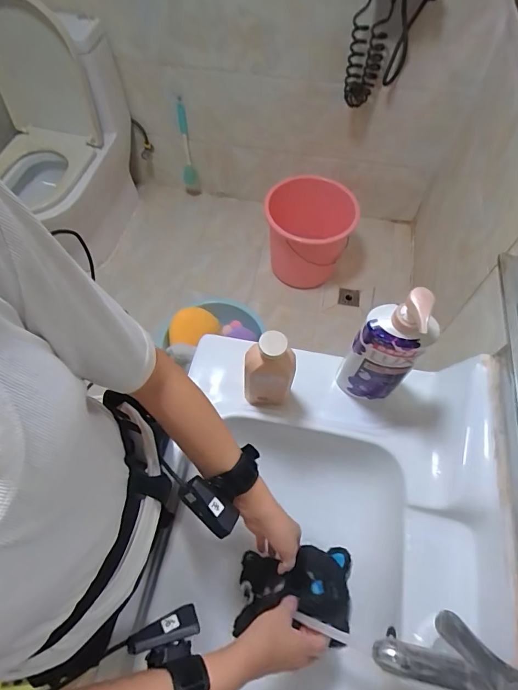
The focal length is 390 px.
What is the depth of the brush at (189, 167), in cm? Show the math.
Edges: (177, 97), (196, 194)
True size parallel to the image plane ≈ 42.3 cm
Apparent size = sqrt((196 - 177)^2 + (194 - 97)^2) = 99 px
Depth = focal length * true size / apparent size = 390 * 42.3 / 99 = 166.6 cm
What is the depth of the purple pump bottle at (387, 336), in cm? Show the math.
Edges: (431, 292), (345, 393)
True size parallel to the image plane ≈ 18.3 cm
Apparent size = sqrt((431 - 345)^2 + (393 - 292)^2) = 133 px
Depth = focal length * true size / apparent size = 390 * 18.3 / 133 = 53.7 cm
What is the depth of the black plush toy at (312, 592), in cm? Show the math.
Edges: (243, 591), (349, 591)
True size parallel to the image plane ≈ 15.4 cm
Apparent size = 349 - 243 = 106 px
Depth = focal length * true size / apparent size = 390 * 15.4 / 106 = 56.7 cm
